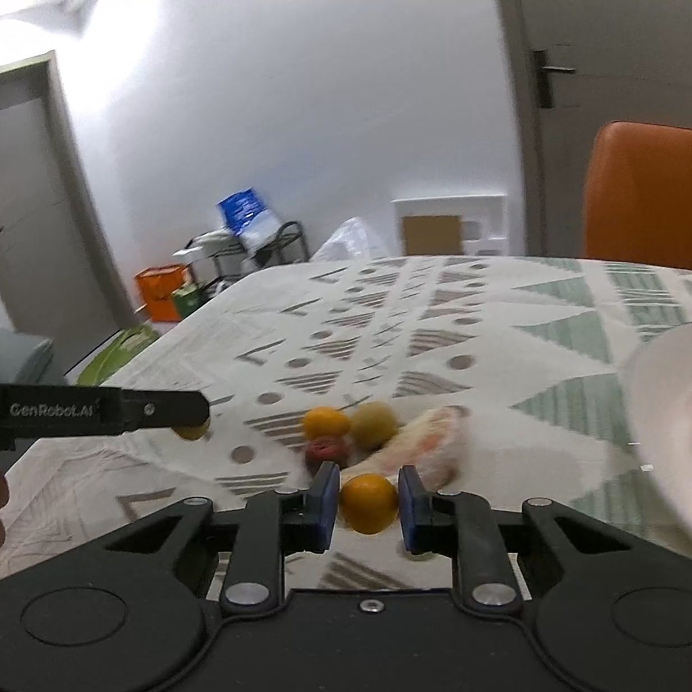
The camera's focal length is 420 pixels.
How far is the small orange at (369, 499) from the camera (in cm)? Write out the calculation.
Actual span ≈ 1.9 cm
Edges: (369, 473), (369, 535)
Span in pixels = 535 - 473 = 62 px
Depth = focal length × actual span / span in pixels = 420 × 1.9 / 62 = 12.9 cm
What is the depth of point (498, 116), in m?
1.293
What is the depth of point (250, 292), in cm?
49.7
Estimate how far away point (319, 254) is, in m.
1.664
